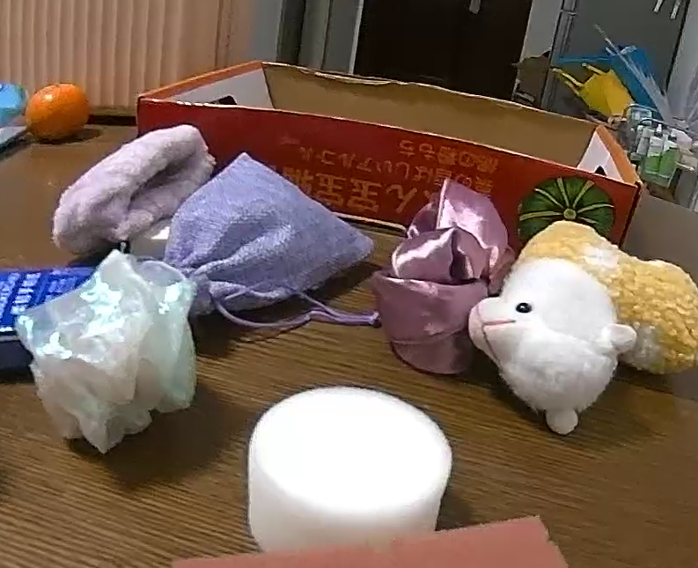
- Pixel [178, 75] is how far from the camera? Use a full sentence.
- From the lens, pixel [178, 75] is about 61.0 centimeters away.
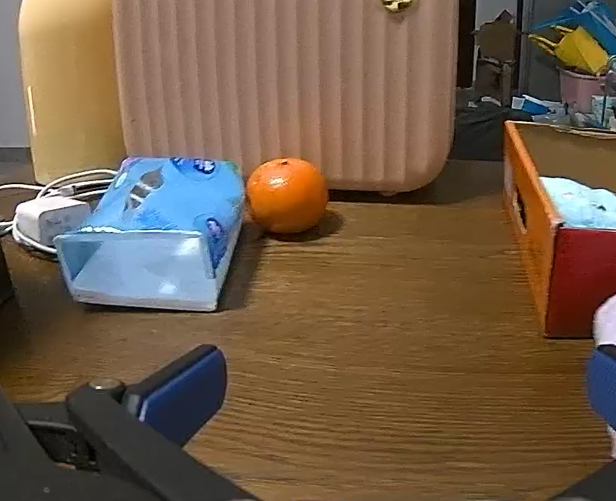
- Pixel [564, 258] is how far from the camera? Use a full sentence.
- From the lens, pixel [564, 258] is about 27.4 centimeters away.
